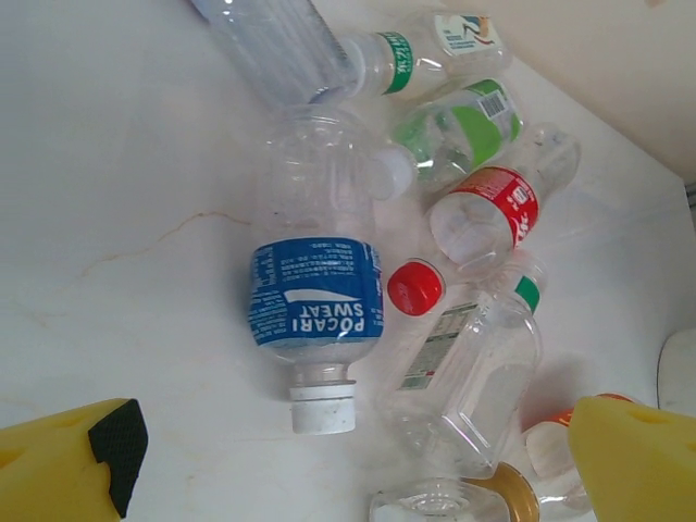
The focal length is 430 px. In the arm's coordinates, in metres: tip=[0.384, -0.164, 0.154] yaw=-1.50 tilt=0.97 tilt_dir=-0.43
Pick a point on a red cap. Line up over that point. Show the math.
Red cap: pixel (417, 285)
Where the gripper would land: (191, 420)
Gap right in the image ≈ 0.105 m
Gap up in the image ≈ 0.072 m
Image right, in the arm's axes = (cos(yaw), sin(yaw)) = (cos(-1.50), sin(-1.50)) = (0.071, -0.997)
Image up, in the arm's axes = (-sin(yaw), cos(yaw)) = (0.997, 0.071)
Move = gap right × image right + gap up × image up = 0.105 × (0.071, -0.997) + 0.072 × (0.997, 0.071) = (0.079, -0.100) m
New position = tip + move = (0.384, -0.164) + (0.079, -0.100) = (0.463, -0.264) m
Length of the move = √(0.079² + (-0.100)²) = 0.127 m
Lined up already (within 0.02 m)? 0.127 ≥ 0.02, so no
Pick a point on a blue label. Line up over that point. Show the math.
Blue label: pixel (318, 287)
Where the gripper would land: (191, 420)
Gap right in the image ≈ 0.034 m
Gap up in the image ≈ 0.055 m
Image right, in the arm's axes = (cos(yaw), sin(yaw)) = (cos(-1.50), sin(-1.50)) = (0.071, -0.997)
Image up, in the arm's axes = (-sin(yaw), cos(yaw)) = (0.997, 0.071)
Move = gap right × image right + gap up × image up = 0.034 × (0.071, -0.997) + 0.055 × (0.997, 0.071) = (0.057, -0.030) m
New position = tip + move = (0.384, -0.164) + (0.057, -0.030) = (0.441, -0.194) m
Length of the move = √(0.057² + (-0.030)²) = 0.064 m
Lined up already (within 0.02 m)? 0.064 ≥ 0.02, so no
